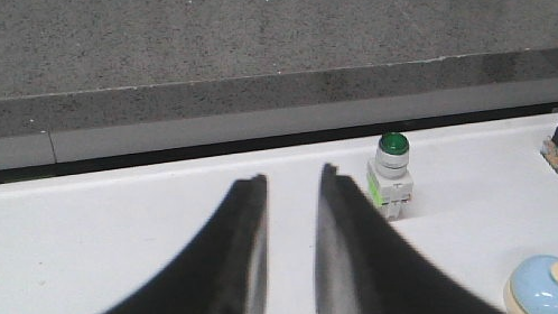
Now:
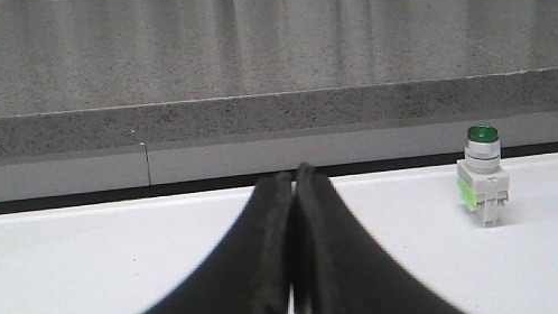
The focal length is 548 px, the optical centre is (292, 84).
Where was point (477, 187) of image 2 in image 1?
[383, 192]
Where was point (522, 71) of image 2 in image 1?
[441, 57]
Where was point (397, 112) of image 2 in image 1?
[315, 97]
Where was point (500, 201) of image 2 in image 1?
[403, 201]
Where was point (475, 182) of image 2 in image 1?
[382, 187]
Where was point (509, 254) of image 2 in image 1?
hidden
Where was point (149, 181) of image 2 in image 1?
[52, 159]
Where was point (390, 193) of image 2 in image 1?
[303, 175]
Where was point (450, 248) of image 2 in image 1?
hidden
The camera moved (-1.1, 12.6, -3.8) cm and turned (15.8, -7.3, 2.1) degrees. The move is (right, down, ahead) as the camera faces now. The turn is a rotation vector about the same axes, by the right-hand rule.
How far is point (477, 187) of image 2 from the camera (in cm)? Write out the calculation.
In image 1: (383, 192)
Lens distortion: small
With the camera's turn undone = (383, 192) rotated by (-15.8, 7.3, -2.1) degrees = (478, 364)
Parallax in y = 364 - 187 = 177 px
Pixels from centre = 364 - 84 = 280 px
Depth = (focal length · move down - pixels from centre · move ahead) / parallax = (548 · 12.6 - 280 · (-3.8)) / 177 = (6904.8 - (-1064)) / 177 = 7968.8 / 177 = 45.0 cm
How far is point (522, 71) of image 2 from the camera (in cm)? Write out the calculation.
In image 1: (441, 57)
Lens distortion: small
With the camera's turn undone = (441, 57) rotated by (-15.8, 7.3, -2.1) degrees = (526, 205)
Parallax in y = 205 - 71 = 134 px
Pixels from centre = 205 - 84 = 121 px
Depth = (focal length · move down - pixels from centre · move ahead) / parallax = (548 · 12.6 - 121 · (-3.8)) / 134 = (6904.8 - (-459.8)) / 134 = 7364.6 / 134 = 55.0 cm
